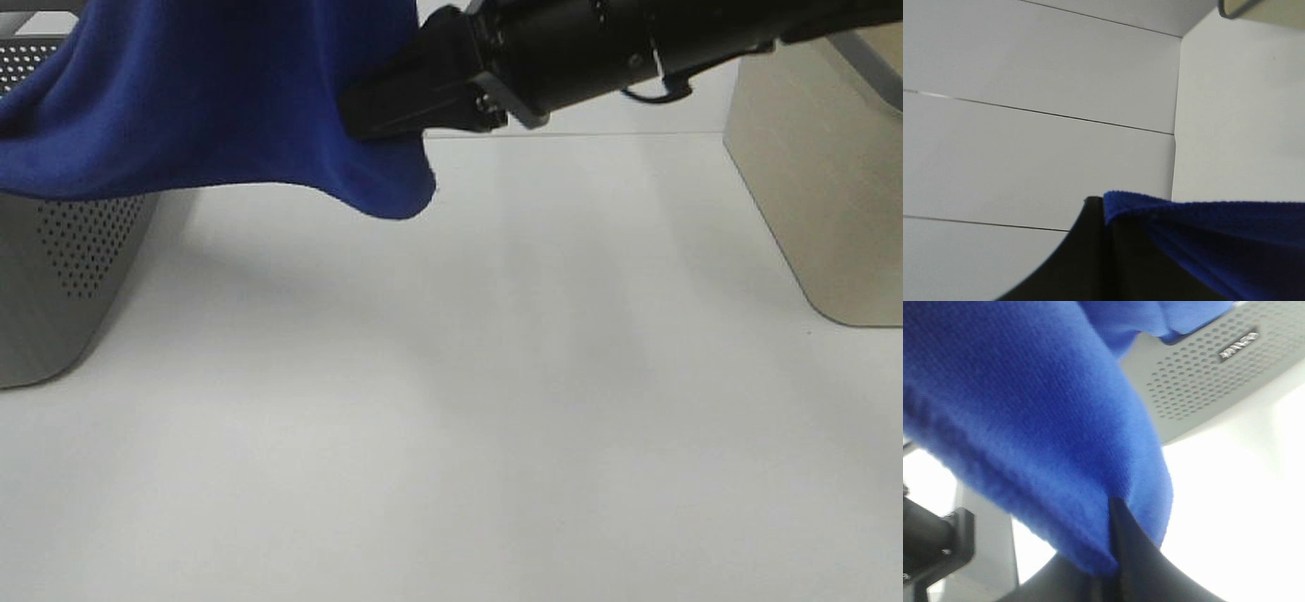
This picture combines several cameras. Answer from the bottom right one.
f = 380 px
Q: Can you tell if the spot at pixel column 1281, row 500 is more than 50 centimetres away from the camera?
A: Nope
